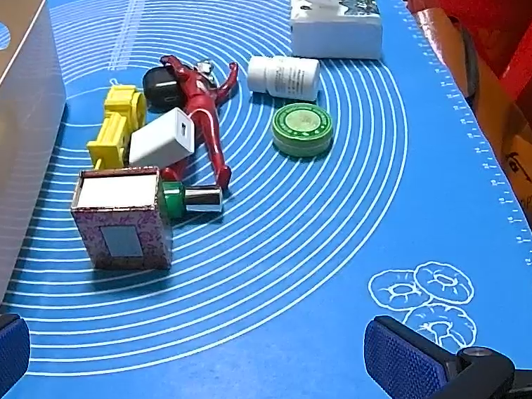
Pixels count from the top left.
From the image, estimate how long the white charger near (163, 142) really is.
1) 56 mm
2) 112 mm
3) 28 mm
1

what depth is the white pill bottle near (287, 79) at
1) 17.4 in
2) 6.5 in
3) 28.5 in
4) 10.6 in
1

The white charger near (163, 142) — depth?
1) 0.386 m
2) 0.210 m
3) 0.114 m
1

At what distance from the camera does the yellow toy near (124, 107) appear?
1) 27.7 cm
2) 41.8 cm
2

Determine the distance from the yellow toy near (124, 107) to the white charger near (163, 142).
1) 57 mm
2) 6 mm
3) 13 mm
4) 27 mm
1

